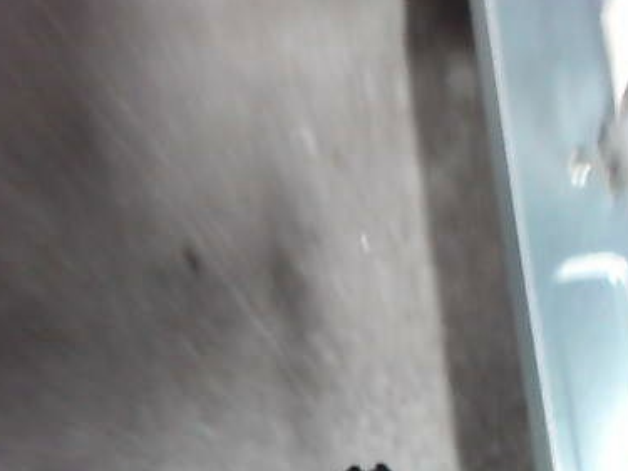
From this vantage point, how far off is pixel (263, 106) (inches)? The camera is 6.9 in from pixel (263, 106).
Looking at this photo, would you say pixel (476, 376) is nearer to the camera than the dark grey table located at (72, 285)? Nope.
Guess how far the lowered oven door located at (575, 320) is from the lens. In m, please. 0.144 m, roughly.
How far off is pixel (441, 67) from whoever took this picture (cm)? Maybe 19.2 cm.
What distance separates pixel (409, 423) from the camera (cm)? The depth is 17.3 cm.
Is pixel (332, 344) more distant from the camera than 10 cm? Yep.
